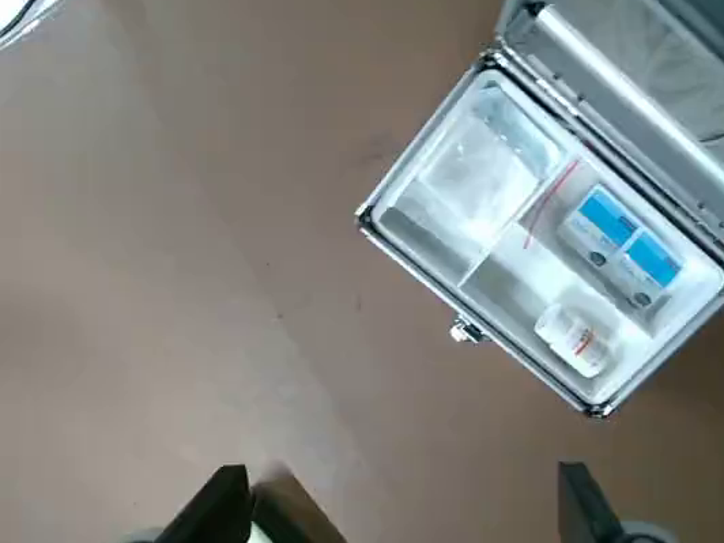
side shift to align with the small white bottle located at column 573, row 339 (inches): right: 4.5
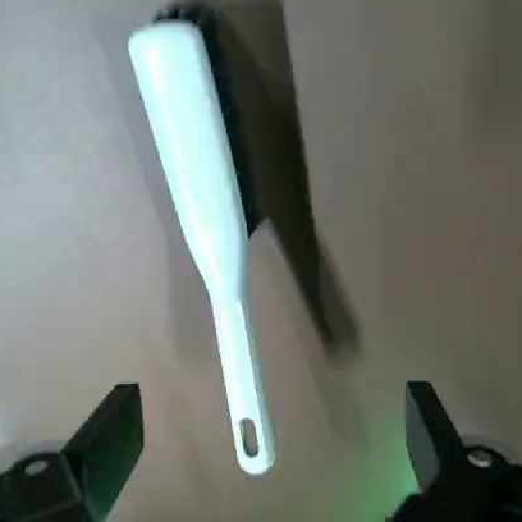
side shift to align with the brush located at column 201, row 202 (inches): left: 1.9
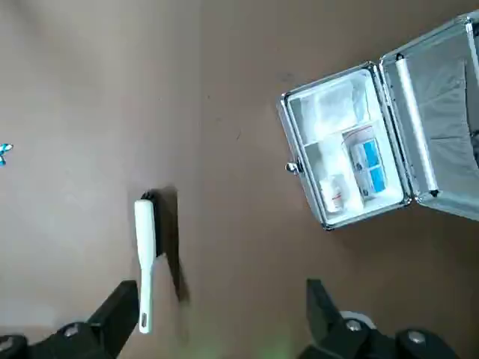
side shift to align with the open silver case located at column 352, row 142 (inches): right: 8.0
